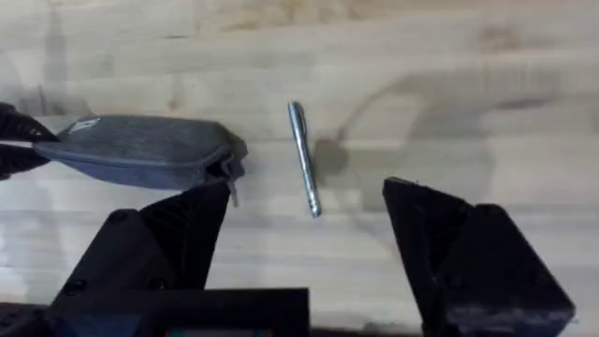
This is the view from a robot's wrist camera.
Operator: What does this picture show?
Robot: It shows a wrist-camera view of a silver pen and a grey pouch on a light wooden surface, with dark gripper jaws at the edges.
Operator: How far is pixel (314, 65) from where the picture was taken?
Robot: 398 mm
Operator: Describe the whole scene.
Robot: A silver pen lies on a pale wooden surface, with a grey zippered pouch to its left. A black gripper holds the far left end of the pouch, while the two dark jaws of the camera's own gripper reach in from the bottom. Soft shadows fall across the wood on the right.
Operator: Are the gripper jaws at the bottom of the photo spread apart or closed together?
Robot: Spread apart
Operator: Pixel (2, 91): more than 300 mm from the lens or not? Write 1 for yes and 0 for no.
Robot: 1
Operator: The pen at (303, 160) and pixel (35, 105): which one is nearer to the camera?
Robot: the pen at (303, 160)
